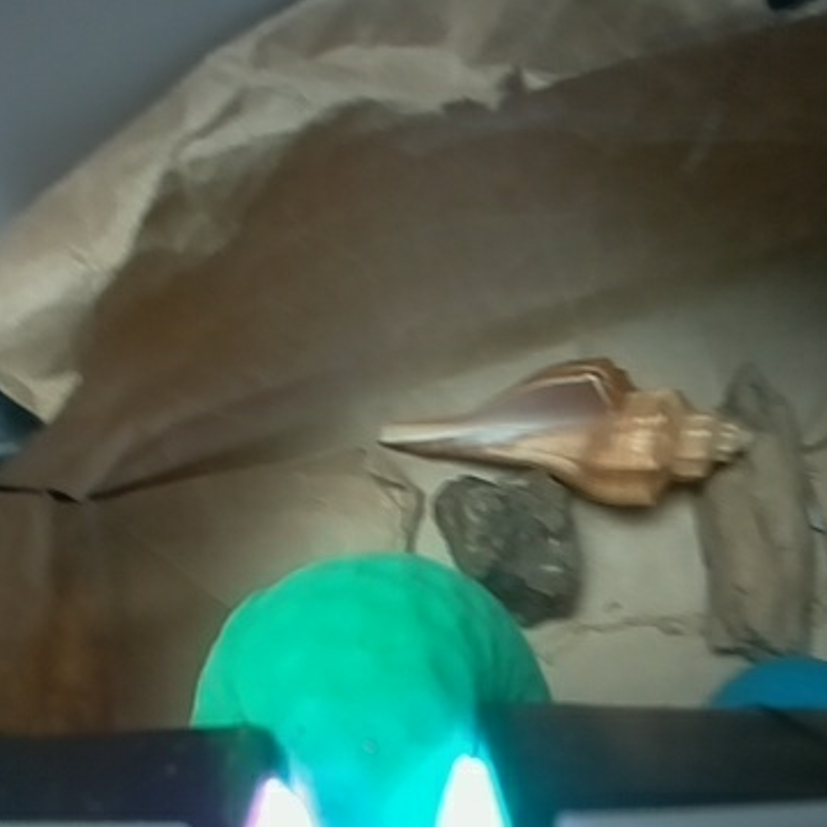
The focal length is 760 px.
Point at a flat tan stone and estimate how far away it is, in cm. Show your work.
Pixel: (759, 537)
Opposite edges: (699, 520), (816, 507)
Apparent size = √((816 - 699)² + (520 - 507)²) = 118 px
True size ≈ 2.5 cm
Depth = focal length × true size / apparent size = 760 × 2.5 / 118 = 16.1 cm
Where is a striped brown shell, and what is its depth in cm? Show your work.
Pixel: (563, 429)
Opposite edges: (553, 478), (584, 362)
Apparent size = √((584 - 553)² + (478 - 362)²) = 120 px
True size ≈ 2.6 cm
Depth = focal length × true size / apparent size = 760 × 2.6 / 120 = 16.5 cm
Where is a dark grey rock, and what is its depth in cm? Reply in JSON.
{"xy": [510, 537], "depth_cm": 16.6}
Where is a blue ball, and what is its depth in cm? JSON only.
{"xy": [798, 680], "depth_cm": 14.1}
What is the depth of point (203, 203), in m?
0.115
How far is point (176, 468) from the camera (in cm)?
21.1
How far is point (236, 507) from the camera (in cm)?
20.6
